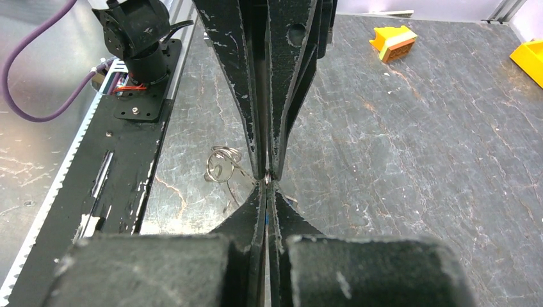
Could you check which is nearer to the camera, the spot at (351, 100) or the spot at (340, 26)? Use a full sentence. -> From the camera's viewpoint, the closer of the spot at (351, 100) and the spot at (340, 26) is the spot at (351, 100).
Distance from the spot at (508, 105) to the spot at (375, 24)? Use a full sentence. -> The distance separating the spot at (375, 24) and the spot at (508, 105) is roughly 29.9 cm.
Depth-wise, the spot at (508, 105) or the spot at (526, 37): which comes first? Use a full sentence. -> In this photo, of the spot at (508, 105) and the spot at (526, 37), the one closer to the camera is the spot at (508, 105).
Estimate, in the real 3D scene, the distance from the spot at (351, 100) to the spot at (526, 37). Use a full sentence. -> The direct distance between the spot at (351, 100) and the spot at (526, 37) works out to 48.1 cm.
